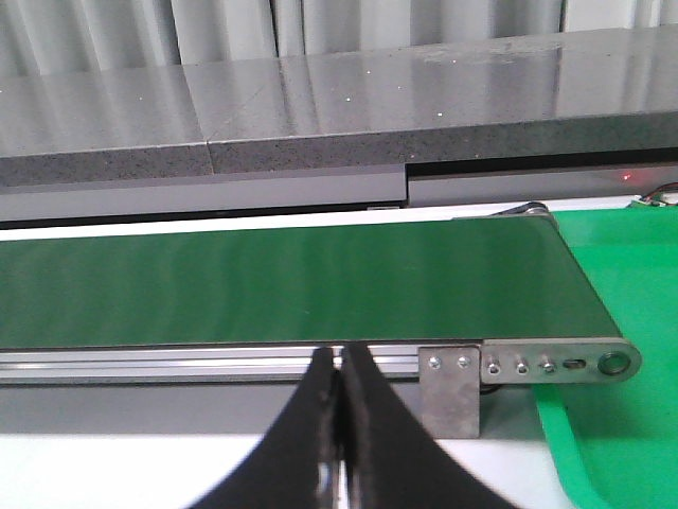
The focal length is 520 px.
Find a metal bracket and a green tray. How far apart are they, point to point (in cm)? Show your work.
Metal bracket: at (448, 368), depth ≈ 29.4 cm
Green tray: at (610, 434), depth ≈ 30.7 cm
Difference in the image plane ≈ 10.5 cm
Depth difference = 30.7 - 29.4 = 1.3 cm
Total distance = sqrt(difference in the image plane^2 + depth difference^2) = sqrt(10.5^2 + 1.3^2) = 10.6 cm
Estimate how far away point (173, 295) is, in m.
0.359
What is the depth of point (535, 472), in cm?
29.4
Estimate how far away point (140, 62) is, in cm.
121.6
